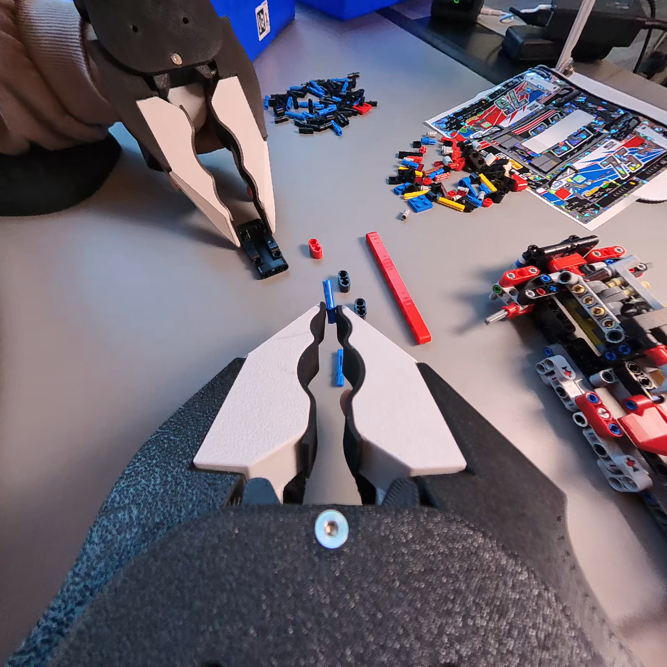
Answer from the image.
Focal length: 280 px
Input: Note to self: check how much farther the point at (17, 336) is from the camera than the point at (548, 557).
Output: roughly 142 mm
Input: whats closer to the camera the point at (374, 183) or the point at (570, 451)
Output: the point at (570, 451)
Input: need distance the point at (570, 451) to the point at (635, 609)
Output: roughly 65 mm
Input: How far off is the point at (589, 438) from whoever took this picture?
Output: roughly 152 mm
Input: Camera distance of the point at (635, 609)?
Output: roughly 124 mm
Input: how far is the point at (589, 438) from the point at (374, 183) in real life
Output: roughly 250 mm
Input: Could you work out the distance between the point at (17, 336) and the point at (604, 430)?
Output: roughly 361 mm
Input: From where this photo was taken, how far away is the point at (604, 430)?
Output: roughly 142 mm
